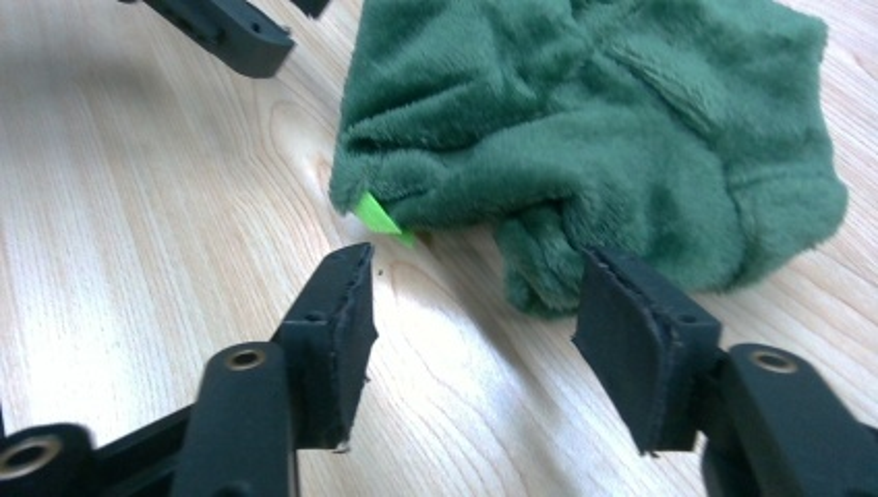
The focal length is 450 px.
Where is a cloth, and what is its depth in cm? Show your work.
Pixel: (605, 123)
Edge pixels: (336, 157), (831, 157)
Span in pixels = 831 − 336 = 495 px
Physical span ≈ 13.9 cm
Distance from the camera = focal length × physical span / span in pixels = 450 × 13.9 / 495 = 12.6 cm
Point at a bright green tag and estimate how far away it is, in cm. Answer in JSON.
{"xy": [369, 212], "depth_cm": 13.8}
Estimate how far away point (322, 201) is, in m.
0.18
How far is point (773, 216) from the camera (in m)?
0.11
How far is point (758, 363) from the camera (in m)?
0.07
